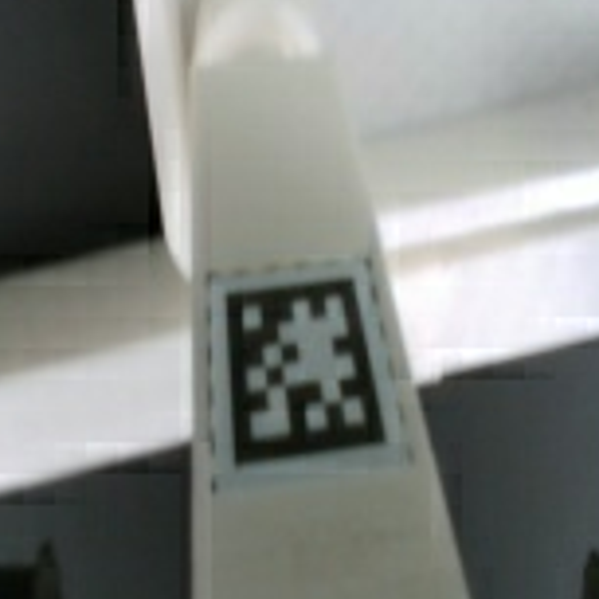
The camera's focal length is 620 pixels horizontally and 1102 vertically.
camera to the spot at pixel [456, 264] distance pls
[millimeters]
164 millimeters
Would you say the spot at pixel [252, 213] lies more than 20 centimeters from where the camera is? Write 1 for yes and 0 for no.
0
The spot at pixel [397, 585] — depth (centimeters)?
7.2 centimeters
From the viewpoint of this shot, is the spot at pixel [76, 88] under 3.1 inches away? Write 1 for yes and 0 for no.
0
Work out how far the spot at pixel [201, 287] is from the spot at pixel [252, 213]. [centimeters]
1.4 centimeters
